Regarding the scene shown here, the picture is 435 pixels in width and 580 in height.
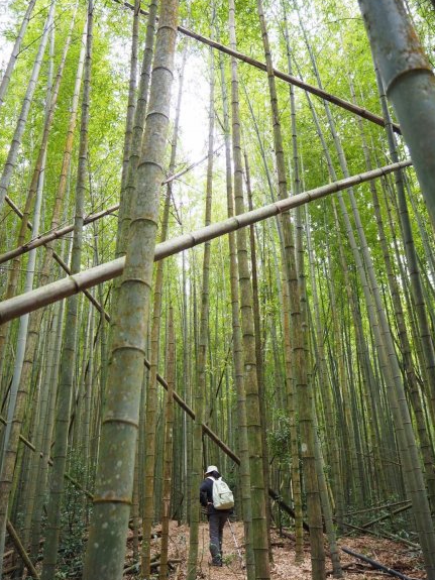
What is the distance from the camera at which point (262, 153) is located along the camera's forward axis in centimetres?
496

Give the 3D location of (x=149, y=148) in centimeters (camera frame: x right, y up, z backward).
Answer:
(-16, 34, -106)

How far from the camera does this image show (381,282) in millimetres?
7526

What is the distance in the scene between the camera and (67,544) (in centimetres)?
473

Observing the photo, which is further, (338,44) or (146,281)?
(338,44)

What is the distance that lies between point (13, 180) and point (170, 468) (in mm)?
5283

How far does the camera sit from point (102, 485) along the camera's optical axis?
791mm

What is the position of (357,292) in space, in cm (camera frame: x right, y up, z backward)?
(235, -3, -741)

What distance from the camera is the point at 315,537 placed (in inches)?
75.3

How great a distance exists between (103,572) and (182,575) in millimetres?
3850

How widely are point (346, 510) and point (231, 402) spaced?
2.99 meters

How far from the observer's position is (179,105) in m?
3.41

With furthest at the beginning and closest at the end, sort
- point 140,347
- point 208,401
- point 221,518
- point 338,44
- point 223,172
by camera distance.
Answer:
point 208,401 > point 223,172 > point 338,44 > point 221,518 > point 140,347

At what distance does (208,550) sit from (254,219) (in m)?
4.96

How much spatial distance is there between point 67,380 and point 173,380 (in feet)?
4.57

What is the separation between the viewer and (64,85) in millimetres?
5692

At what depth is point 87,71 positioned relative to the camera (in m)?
2.40

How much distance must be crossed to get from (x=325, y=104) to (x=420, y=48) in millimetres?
3437

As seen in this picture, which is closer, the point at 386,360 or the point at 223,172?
the point at 386,360

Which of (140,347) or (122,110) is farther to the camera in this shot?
(122,110)

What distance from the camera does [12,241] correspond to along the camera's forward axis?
19.8 ft

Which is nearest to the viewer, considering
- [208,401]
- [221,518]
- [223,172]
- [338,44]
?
[221,518]

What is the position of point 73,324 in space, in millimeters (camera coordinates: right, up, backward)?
(-633, -151, -1947)
